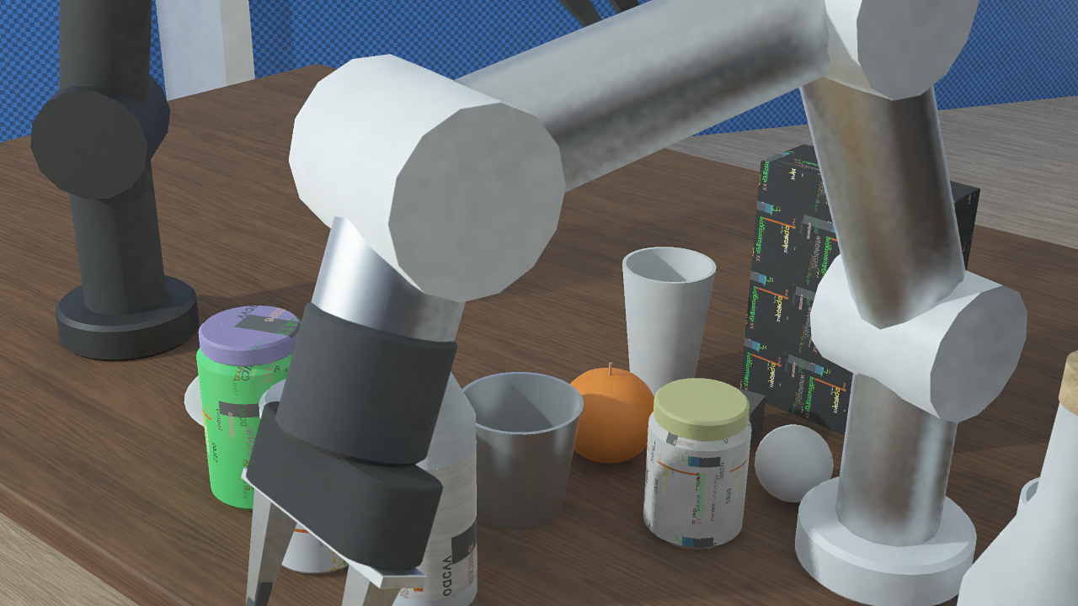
Q: Compute the norm of the vector from the spot at pixel 919,465 to the ball located at 792,462. Give it in centimeters. No need to be exact. Format: JSON
A: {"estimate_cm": 12}
Q: Checking: how far is the ball located at 792,462 from my camera right now (centimeters)? No need to be exact. Format: JSON
A: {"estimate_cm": 91}
Q: Tell me if the jar located at 696,463 is beyond 200 centimeters from the camera. Format: JSON
A: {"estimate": false}
Q: what depth is the cup located at 666,311 at
Give it in centimeters. No need to be exact. Format: JSON
A: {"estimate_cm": 105}
Q: Please tell me the depth of the spot at pixel 740,81 as seen from the camera. Give it in centimeters. No need to be exact. Format: JSON
A: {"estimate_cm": 61}
